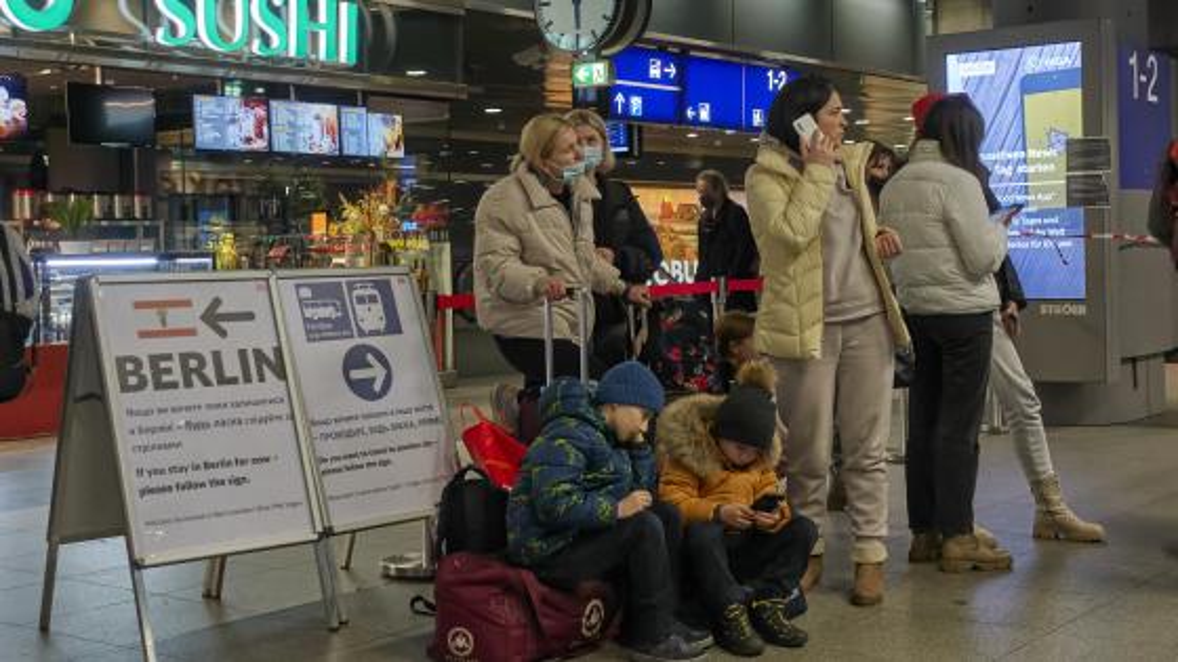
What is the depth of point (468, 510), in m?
4.73
